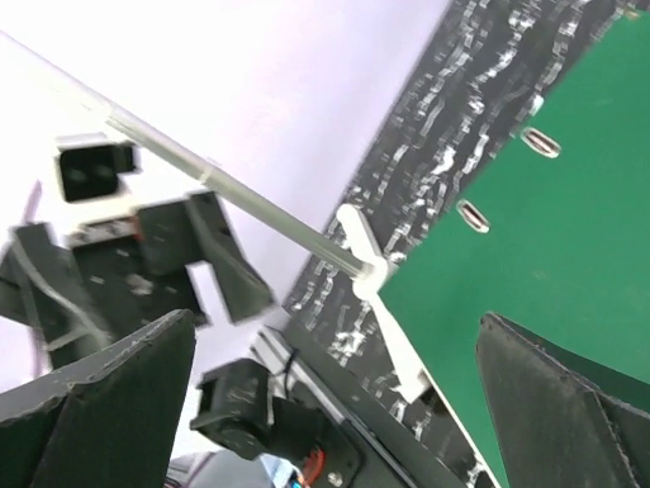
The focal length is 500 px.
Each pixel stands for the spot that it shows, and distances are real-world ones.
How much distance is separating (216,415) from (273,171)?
0.44 m

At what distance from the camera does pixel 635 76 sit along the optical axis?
14.00 inches

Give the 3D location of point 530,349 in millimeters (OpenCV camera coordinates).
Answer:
(46, 23, 109)

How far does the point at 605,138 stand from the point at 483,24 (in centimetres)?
44.3

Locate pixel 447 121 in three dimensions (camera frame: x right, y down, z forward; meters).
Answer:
(0.169, -0.168, 0.681)

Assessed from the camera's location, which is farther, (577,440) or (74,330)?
(74,330)

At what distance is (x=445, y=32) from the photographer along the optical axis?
823 mm

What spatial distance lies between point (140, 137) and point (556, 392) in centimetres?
45.9

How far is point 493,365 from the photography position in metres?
0.13

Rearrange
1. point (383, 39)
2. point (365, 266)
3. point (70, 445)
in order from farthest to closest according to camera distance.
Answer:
point (383, 39) → point (365, 266) → point (70, 445)

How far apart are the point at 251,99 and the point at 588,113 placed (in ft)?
1.76

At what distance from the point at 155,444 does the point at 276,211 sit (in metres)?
0.43

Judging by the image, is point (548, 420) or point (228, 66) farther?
point (228, 66)

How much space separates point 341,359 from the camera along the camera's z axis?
0.62 meters

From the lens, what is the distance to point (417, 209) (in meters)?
0.64

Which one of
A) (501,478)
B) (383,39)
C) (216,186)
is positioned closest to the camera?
(501,478)

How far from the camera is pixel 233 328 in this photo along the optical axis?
851mm

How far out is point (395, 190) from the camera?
2.320ft

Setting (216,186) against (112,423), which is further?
(216,186)

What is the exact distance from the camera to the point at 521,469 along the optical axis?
112mm

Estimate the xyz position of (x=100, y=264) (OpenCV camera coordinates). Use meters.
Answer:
(-0.150, 0.014, 0.335)

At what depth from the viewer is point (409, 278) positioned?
461 mm

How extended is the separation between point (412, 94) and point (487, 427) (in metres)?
0.60
